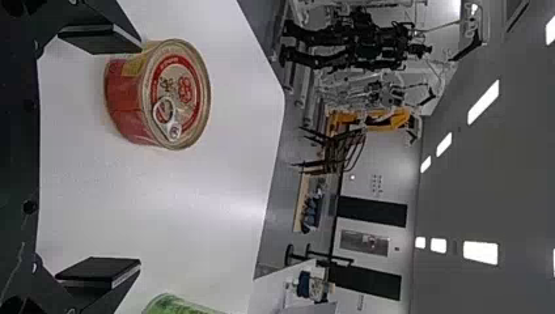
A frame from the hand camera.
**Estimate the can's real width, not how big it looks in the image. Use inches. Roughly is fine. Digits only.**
3

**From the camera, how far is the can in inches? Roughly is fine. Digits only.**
7

